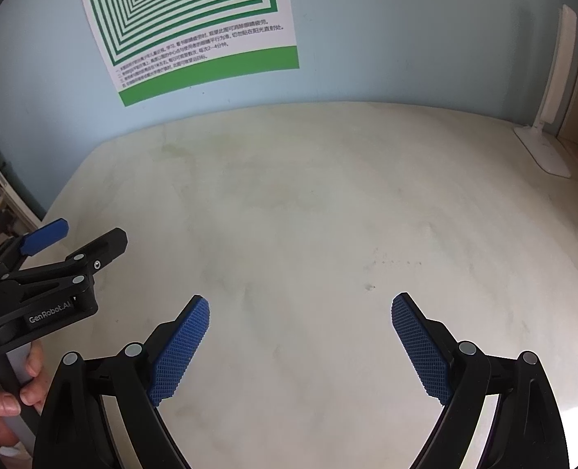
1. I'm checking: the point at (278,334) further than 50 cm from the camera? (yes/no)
No
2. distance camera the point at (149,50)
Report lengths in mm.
382
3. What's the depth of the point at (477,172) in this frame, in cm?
29.4
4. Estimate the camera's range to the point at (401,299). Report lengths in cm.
10.2
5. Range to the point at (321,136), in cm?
38.1
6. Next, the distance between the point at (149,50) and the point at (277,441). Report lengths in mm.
699
